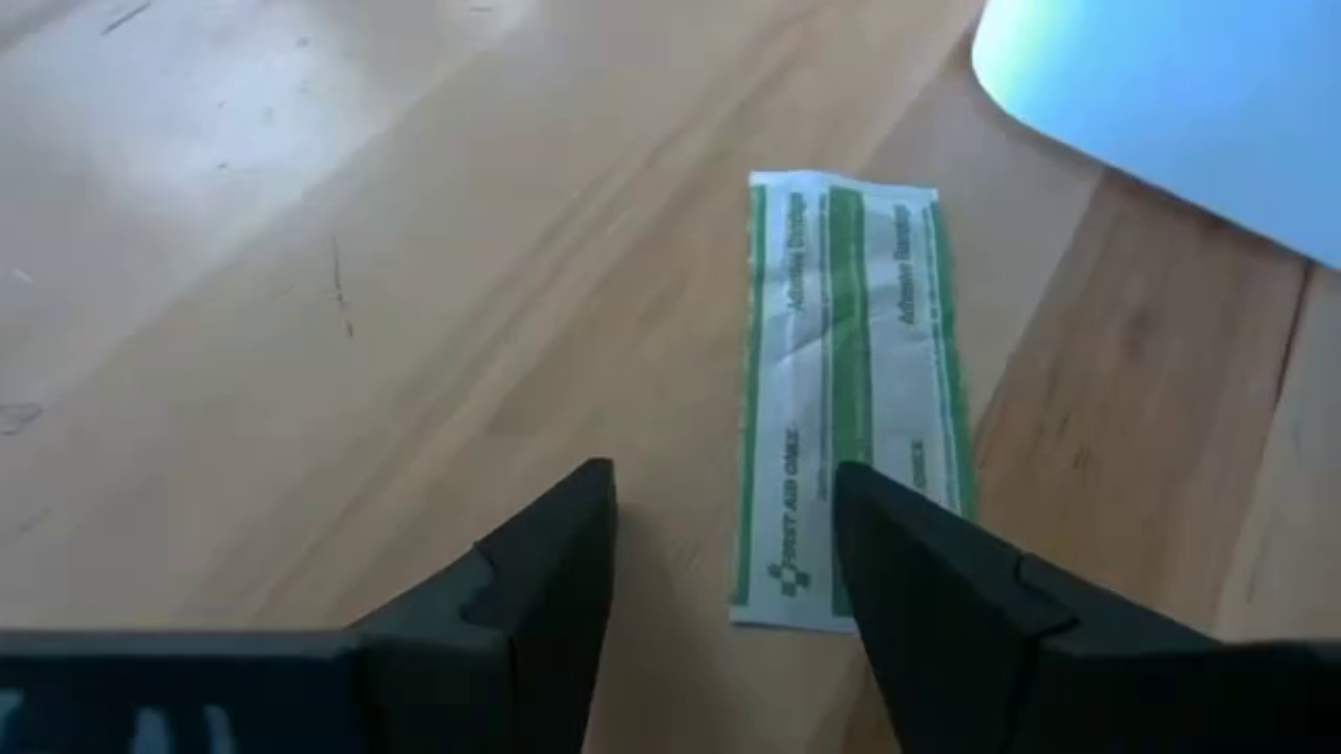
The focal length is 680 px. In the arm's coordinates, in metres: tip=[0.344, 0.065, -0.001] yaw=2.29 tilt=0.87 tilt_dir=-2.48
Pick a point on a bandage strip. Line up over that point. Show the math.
Bandage strip: at (851, 388)
Going straight down, the gripper lands at: (737, 502)
Gap right in the image ≈ 0.019 m
Gap up in the image ≈ 0.019 m
Image right, in the arm's axes = (cos(yaw), sin(yaw)) = (cos(2.29), sin(2.29)) = (-0.659, 0.752)
Image up, in the arm's axes = (-sin(yaw), cos(yaw)) = (-0.752, -0.659)
Move = gap right × image right + gap up × image up = 0.019 × (-0.659, 0.752) + 0.019 × (-0.752, -0.659) = (-0.027, 0.002) m
New position = tip + move = (0.344, 0.065) + (-0.027, 0.002) = (0.317, 0.067) m
Length of the move = √((-0.027)² + 0.002²) = 0.027 m
Lined up already (within 0.02 m)? 0.027 ≥ 0.02, so no
